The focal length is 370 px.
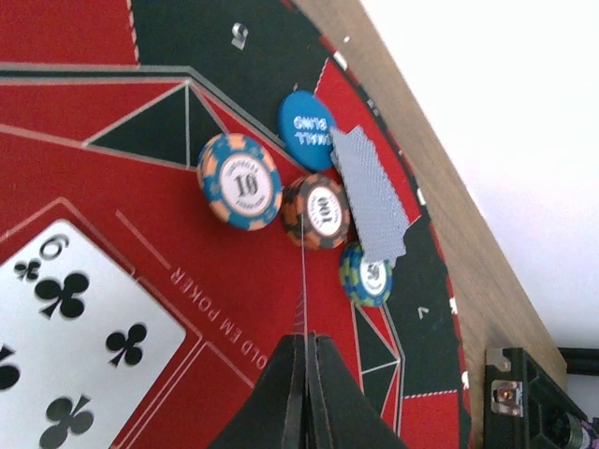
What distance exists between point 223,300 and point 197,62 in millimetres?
111

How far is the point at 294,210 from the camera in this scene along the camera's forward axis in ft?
0.598

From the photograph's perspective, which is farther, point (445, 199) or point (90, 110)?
point (445, 199)

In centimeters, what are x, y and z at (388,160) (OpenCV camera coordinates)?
(6.9, -4.9, 27.7)

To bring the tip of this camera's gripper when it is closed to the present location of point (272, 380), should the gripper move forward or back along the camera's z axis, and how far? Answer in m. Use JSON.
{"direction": "back", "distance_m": 0.028}

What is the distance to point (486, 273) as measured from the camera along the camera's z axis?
38.0 centimetres

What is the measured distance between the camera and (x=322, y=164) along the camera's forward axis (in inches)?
8.47

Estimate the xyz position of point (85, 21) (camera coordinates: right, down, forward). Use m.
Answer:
(-0.081, -0.077, 0.138)

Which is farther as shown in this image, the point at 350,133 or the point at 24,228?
the point at 350,133

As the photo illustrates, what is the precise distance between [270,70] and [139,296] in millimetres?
144

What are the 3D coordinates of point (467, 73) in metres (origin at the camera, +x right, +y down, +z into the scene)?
(0.154, -0.137, 0.328)

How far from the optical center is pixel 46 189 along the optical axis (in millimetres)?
118

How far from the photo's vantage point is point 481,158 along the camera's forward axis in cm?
38.1

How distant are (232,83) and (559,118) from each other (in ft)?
0.981

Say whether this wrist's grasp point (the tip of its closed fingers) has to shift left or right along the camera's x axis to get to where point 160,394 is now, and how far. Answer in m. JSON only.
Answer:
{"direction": "left", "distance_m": 0.051}

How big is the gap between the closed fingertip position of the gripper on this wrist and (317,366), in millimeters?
22

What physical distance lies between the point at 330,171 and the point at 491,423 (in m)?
0.256

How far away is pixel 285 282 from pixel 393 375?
10.4 cm

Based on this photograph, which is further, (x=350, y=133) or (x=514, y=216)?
(x=514, y=216)

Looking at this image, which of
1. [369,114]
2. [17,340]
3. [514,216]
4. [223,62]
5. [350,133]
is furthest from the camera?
[514,216]

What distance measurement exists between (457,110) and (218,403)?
1.107 ft

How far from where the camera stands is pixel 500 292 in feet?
1.306

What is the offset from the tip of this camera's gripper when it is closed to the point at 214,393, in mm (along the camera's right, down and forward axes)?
(-34, 33, 49)

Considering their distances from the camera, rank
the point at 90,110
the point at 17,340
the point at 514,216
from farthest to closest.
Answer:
1. the point at 514,216
2. the point at 90,110
3. the point at 17,340

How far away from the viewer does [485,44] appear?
305mm

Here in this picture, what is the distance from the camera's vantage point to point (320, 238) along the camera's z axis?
18.7cm

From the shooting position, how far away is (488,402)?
312 millimetres
